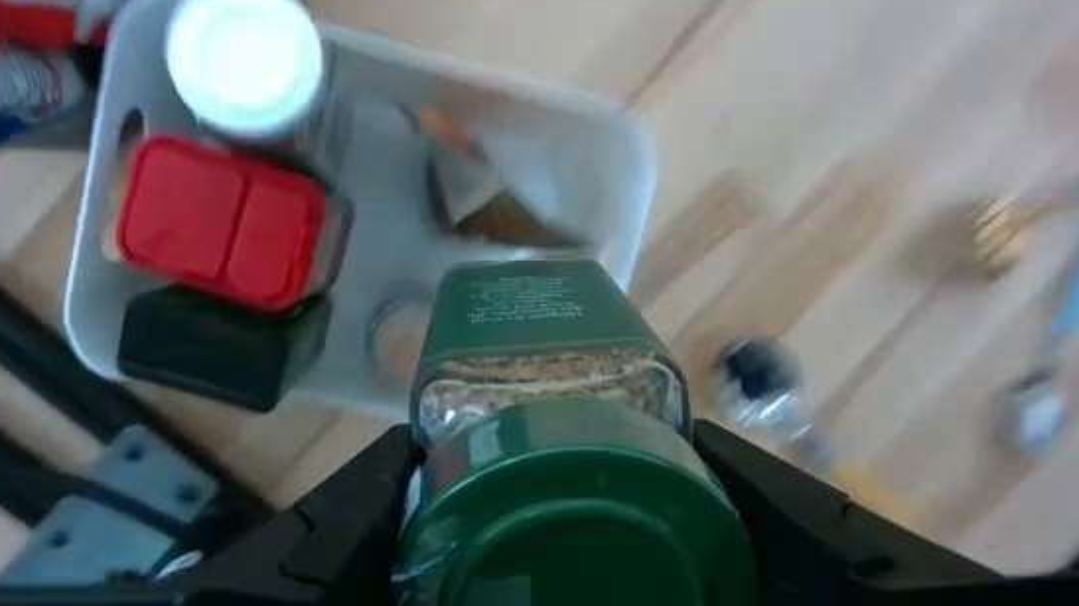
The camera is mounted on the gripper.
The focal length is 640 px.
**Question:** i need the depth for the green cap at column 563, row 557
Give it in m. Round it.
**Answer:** ~0.07 meters

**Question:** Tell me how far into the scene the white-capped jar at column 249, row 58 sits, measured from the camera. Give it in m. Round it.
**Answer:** ~0.19 meters

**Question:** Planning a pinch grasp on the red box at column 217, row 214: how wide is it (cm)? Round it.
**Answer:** ~7 centimeters

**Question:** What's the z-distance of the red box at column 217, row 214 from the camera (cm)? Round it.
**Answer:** ~22 centimeters

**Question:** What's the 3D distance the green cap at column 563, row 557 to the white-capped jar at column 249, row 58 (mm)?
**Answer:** ~177 millimeters

